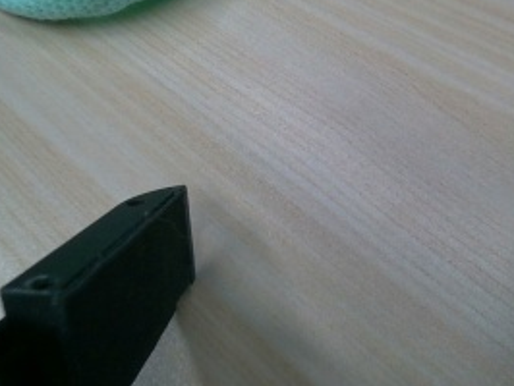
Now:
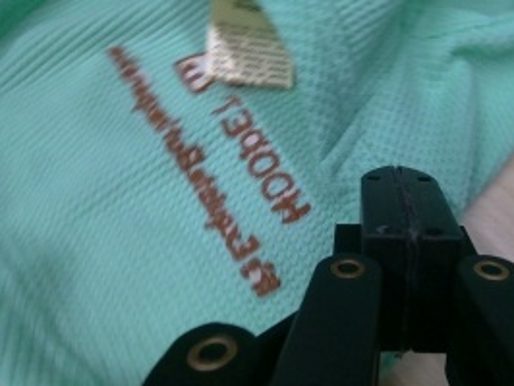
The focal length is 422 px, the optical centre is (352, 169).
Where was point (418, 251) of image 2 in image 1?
moved
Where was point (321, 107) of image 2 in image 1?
out of view
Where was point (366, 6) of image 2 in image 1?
out of view
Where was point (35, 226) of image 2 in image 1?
out of view
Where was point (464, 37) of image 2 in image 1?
out of view
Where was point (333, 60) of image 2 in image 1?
out of view
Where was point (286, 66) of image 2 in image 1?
out of view
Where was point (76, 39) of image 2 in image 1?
out of view
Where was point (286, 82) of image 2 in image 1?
out of view
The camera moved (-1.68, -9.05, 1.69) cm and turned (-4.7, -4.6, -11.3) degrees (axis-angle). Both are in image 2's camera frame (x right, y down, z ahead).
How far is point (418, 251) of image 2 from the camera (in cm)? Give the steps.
Same point in image 1: it moved, so can't triangulate
Depth by eye: about 7.3 cm
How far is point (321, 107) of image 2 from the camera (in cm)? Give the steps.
Same point in image 1: out of view, so can't triangulate
Depth by eye: about 11.1 cm
